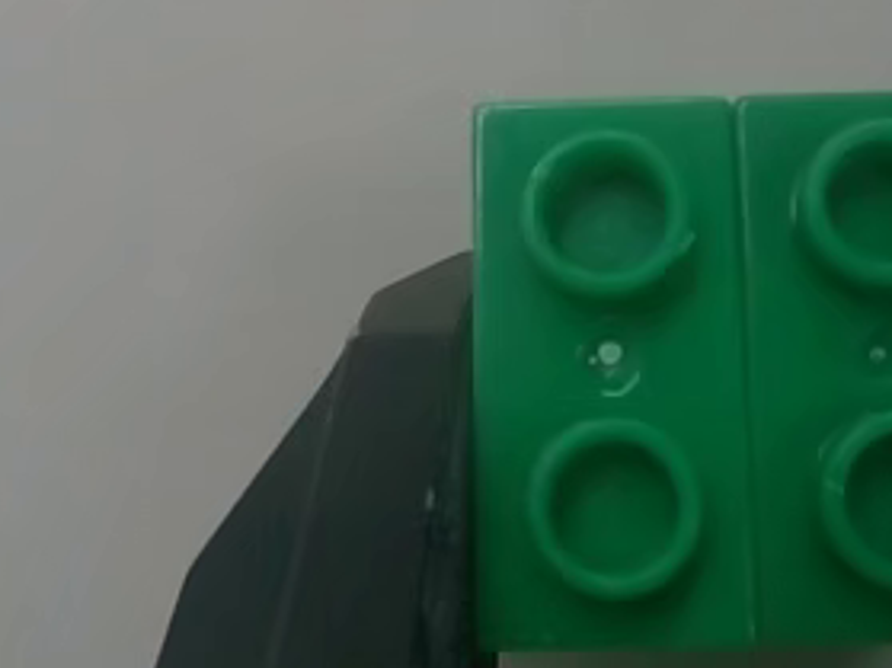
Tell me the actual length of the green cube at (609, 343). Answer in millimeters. My estimate is 33 millimeters.
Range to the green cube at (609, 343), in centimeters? Somewhere near 7.6 centimeters.
